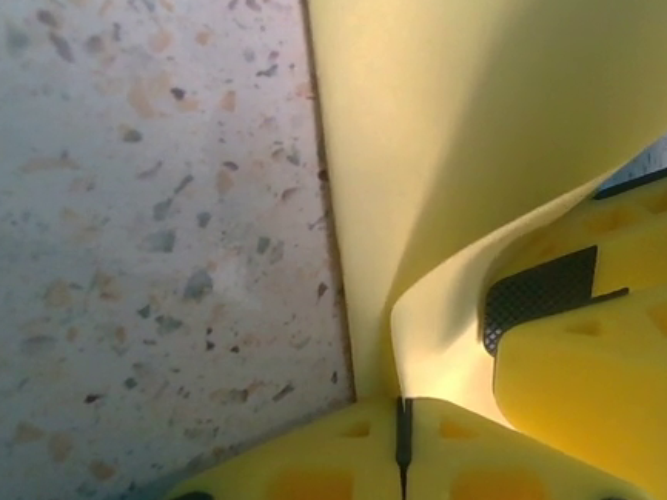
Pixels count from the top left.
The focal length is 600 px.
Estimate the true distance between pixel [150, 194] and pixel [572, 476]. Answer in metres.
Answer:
0.05 metres.
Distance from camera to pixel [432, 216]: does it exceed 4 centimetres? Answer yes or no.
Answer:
Yes.
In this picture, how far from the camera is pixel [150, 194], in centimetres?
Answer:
6 centimetres.
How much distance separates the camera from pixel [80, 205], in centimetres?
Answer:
6 centimetres.
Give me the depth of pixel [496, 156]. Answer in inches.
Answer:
4 inches.
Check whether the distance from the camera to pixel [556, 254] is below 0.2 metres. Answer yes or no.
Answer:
Yes.
